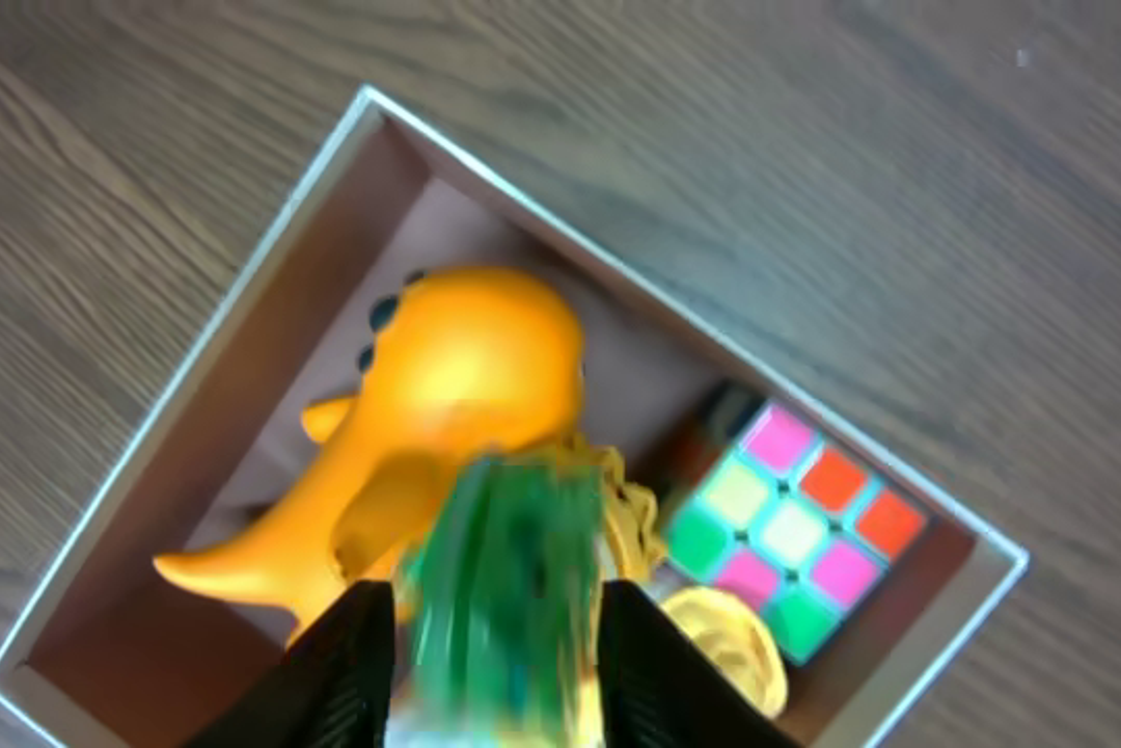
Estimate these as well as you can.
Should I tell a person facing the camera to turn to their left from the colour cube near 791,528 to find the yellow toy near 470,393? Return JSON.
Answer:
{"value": "no"}
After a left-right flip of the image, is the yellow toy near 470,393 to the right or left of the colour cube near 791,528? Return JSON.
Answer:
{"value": "right"}
